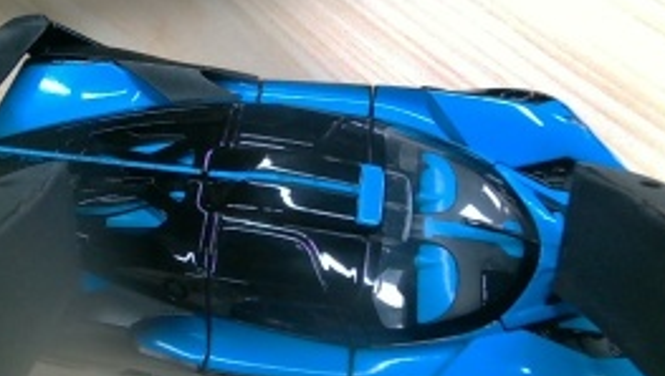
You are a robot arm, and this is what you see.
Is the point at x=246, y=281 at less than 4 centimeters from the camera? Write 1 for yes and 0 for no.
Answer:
0
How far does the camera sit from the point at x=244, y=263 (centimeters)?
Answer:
The point at x=244, y=263 sits 9.3 centimeters from the camera.
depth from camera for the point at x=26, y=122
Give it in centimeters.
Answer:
The point at x=26, y=122 sits 10.7 centimeters from the camera.
